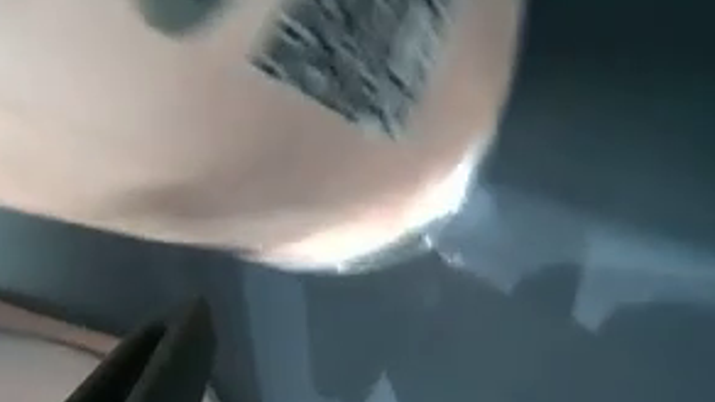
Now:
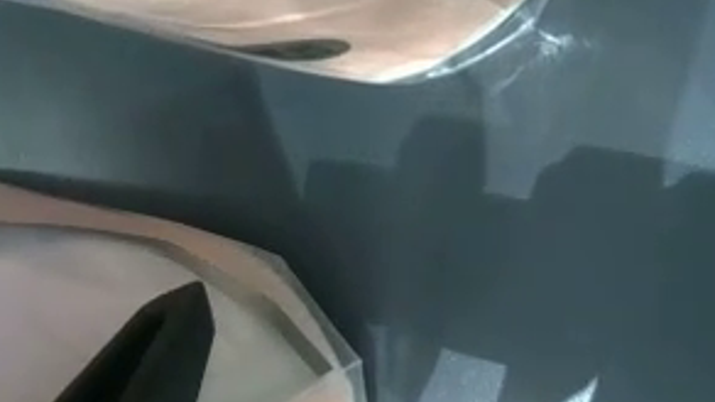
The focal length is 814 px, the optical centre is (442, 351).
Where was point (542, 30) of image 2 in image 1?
[461, 209]
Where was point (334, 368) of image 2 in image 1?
out of view
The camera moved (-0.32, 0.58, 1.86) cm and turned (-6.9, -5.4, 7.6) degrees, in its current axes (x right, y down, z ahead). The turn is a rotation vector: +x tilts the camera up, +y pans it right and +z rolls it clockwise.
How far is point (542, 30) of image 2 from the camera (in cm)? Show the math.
In image 1: (461, 209)
Lens distortion: small
Corrected for the turn = (461, 209) rotated by (6.9, 5.4, -7.6) degrees = (513, 98)
Shift in y = 98 − 30 = 68 px
Pixels from centre = 98 − 351 = -253 px
Depth = (focal length × move down − pixels from centre × move ahead) ÷ shift = (814 × 0.58 − (-253) × 1.86) ÷ 68 = (472.12 − (-470.58)) ÷ 68 = 942.7 ÷ 68 = 13.9 cm
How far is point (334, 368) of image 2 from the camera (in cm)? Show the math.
In image 1: out of view, so can't triangulate
Depth by eye ≈ 16.4 cm
